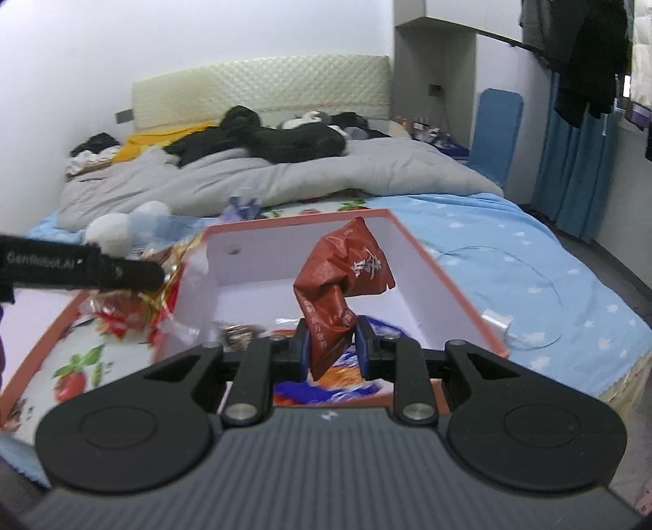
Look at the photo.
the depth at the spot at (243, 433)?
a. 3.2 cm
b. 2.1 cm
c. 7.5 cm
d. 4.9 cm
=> d
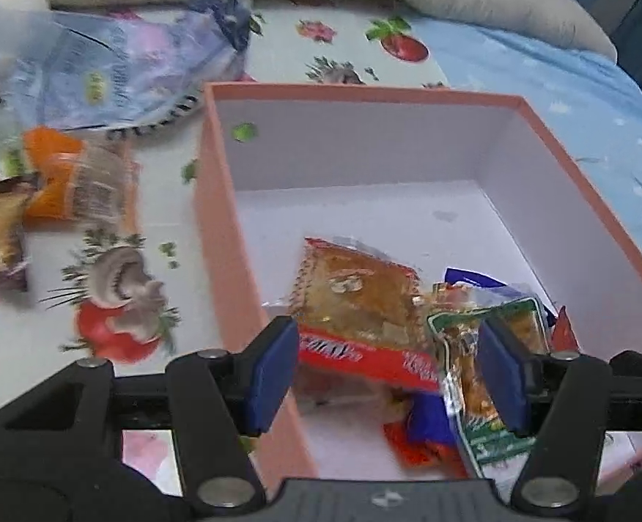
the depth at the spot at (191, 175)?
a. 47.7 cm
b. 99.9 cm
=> a
